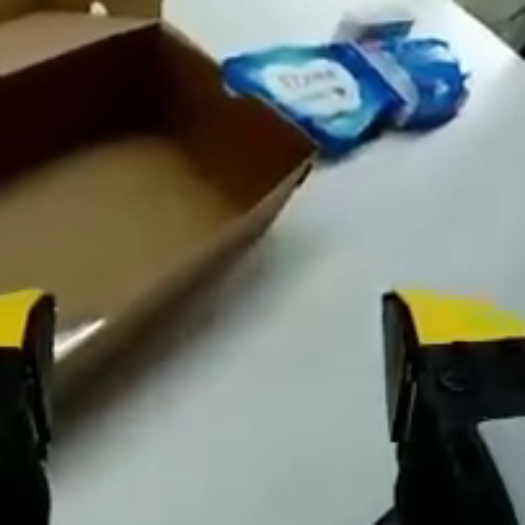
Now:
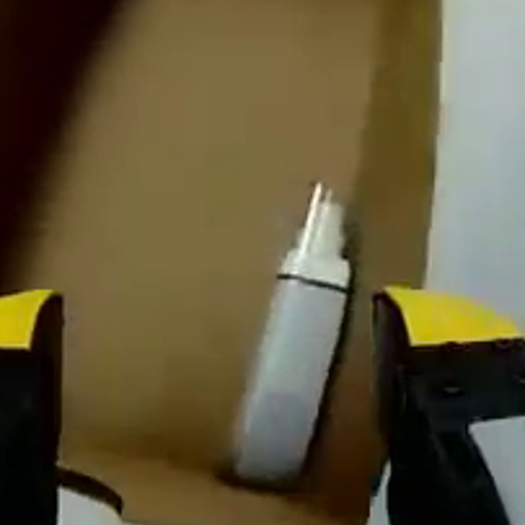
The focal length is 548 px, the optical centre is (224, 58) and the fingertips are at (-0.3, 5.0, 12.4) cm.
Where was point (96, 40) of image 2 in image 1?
[32, 162]
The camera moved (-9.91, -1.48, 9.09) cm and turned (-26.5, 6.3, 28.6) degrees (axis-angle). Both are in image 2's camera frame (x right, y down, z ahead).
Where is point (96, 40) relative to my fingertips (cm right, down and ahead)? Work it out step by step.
Same point in image 1: (32, 162)
Lens distortion: noticeable, but triangulation still works here
Without the rotation = (32, 162) rotated by (26.5, -6.3, -28.6) degrees = (-20, 12)
Shift in x = -20 - 96 = -116 px
Pixels from centre = -20 - 224 = -244 px
Depth = (focal length · move right - pixels from centre · move ahead) / shift = (548 · (-9.91) - (-244) · 9.09) / (-116) = (-5430.68 - (-2217.96)) / (-116) = -3212.72 / (-116) = 27.7 cm
Right of the camera = (x - centre x) · depth / focal length = (96 - 224) · 27.7 / 548 = -6.5 cm
Down from the camera = (y - centre y) · depth / focal length = (40 - 58) · 27.7 / 548 = -0.9 cm
Offset = (right, down, depth) - fingertips = (-6.5, -0.9, 27.7) - (-0.3, 5.0, 12.4) = (-6.2, -5.9, 15.3) cm
Between the fingers? no
